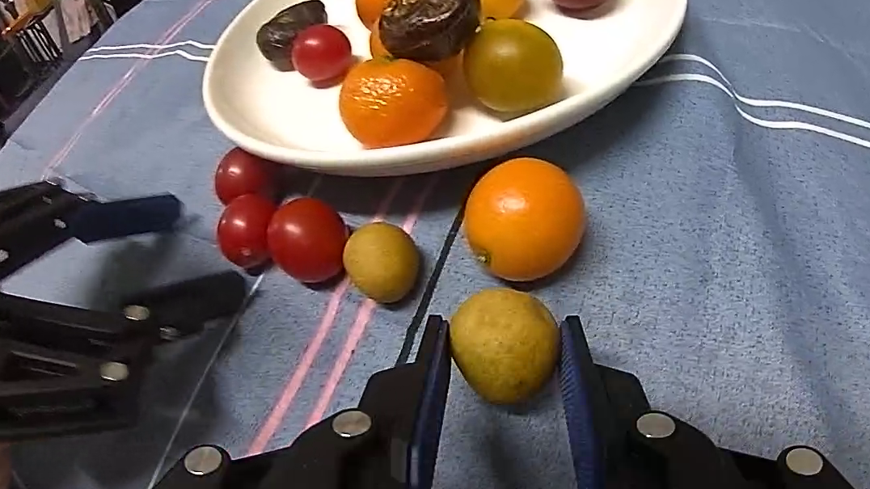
Width of the yellow-brown longan at (382, 262) please. Answer: I'd estimate 0.029 m.
Looking at the picture, what's the actual width of the orange at (523, 219)? Answer: 0.037 m
